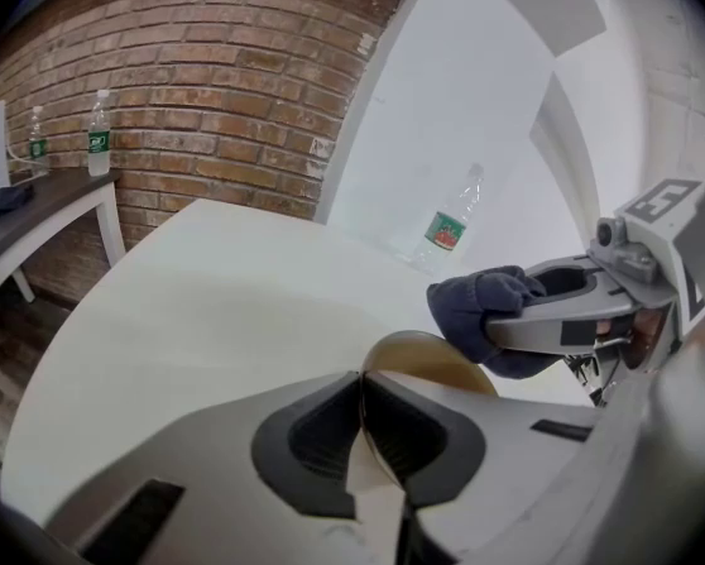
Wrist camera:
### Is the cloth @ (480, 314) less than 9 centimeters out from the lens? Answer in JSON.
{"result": false}

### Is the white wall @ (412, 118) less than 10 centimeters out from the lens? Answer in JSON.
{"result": false}

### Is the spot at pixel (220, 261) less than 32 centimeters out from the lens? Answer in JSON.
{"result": true}

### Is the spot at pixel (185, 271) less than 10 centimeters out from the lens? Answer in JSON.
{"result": false}

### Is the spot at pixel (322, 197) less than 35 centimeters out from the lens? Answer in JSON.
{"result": false}

